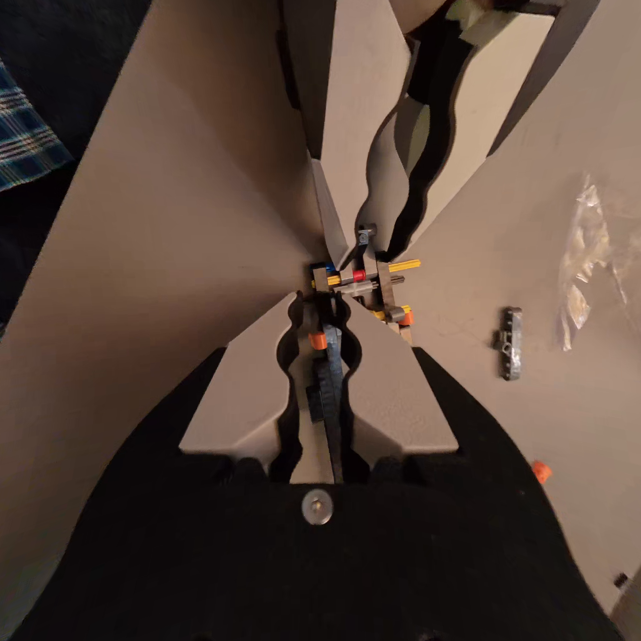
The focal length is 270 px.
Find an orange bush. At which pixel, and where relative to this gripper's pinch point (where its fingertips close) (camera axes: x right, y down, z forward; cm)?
[317,341], offset (-0.2, 2.7, 0.0)

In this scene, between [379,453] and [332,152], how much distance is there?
9.9cm

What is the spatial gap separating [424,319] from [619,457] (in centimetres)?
24.6

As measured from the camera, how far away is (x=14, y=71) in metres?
0.159

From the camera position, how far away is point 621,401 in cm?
23.3

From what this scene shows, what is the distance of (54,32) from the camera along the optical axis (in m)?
0.159

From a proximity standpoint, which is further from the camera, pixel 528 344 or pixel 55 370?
pixel 528 344

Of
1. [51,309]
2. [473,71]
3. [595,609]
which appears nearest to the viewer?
[595,609]

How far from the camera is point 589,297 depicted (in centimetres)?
20.7

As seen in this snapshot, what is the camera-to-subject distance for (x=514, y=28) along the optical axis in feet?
0.269

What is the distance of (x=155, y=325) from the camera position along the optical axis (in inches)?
5.97

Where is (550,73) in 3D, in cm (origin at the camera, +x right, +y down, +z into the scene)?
(7.9, -8.5, 9.3)

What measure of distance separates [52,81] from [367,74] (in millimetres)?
213

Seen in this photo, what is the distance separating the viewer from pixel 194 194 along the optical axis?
145 millimetres

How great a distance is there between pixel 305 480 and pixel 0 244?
25.0 cm

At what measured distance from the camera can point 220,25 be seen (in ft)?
0.440

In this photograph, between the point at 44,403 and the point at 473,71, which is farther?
the point at 44,403

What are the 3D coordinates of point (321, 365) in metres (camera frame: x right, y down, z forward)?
(0.001, 0.027, 0.162)
